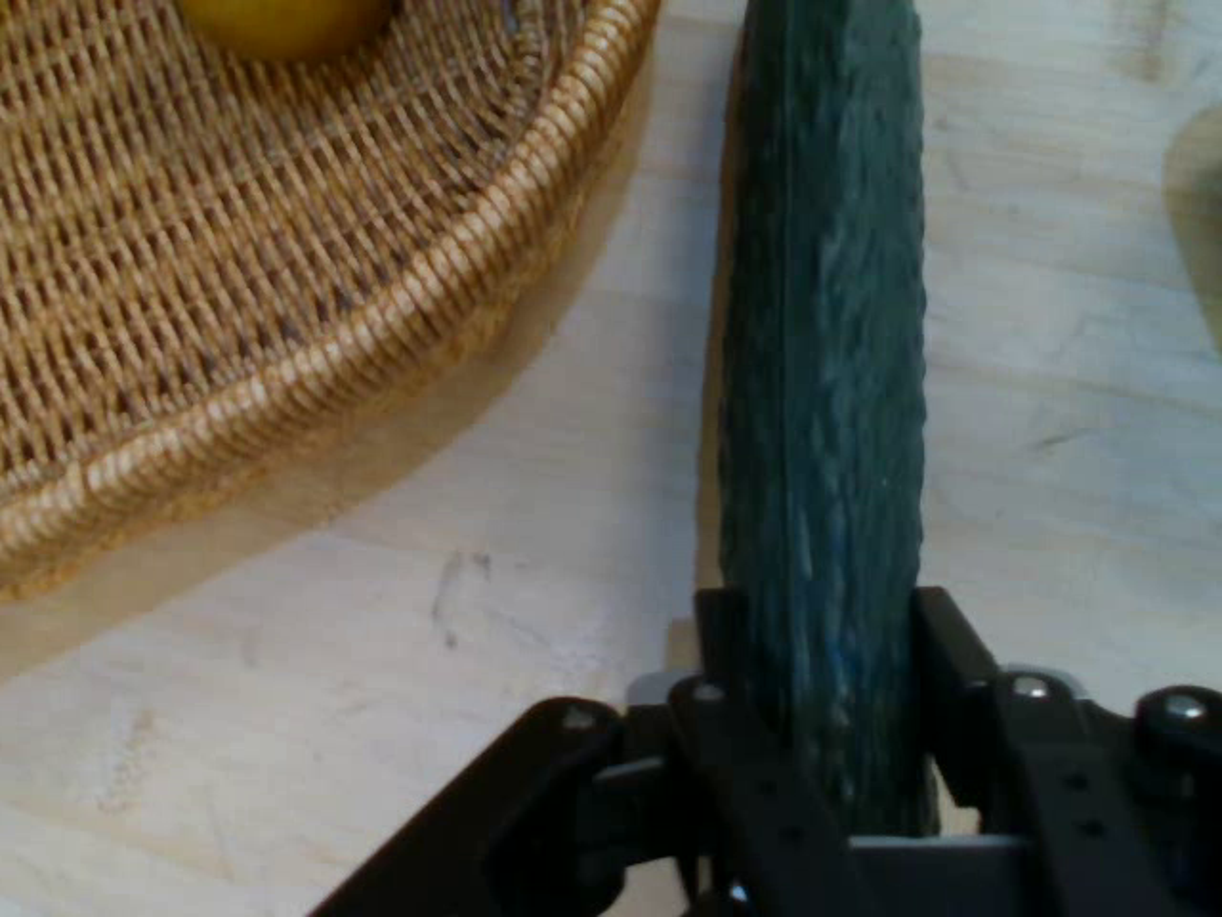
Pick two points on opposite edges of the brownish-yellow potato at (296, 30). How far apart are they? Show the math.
Real size ≈ 3.9 cm
Endpoints: (201, 30), (375, 30)
Apparent size = 375 - 201 = 174 px
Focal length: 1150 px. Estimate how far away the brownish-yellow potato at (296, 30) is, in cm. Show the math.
Depth = focal length · real size / apparent size = 1150 · 3.9 / 174 = 25.8 cm
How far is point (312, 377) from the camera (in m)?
0.19
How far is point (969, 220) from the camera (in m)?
0.26
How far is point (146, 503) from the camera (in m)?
0.20
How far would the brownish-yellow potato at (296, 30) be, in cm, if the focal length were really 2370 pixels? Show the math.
Depth = focal length · real size / apparent size = 2370 · 3.9 / 174 = 53.1 cm
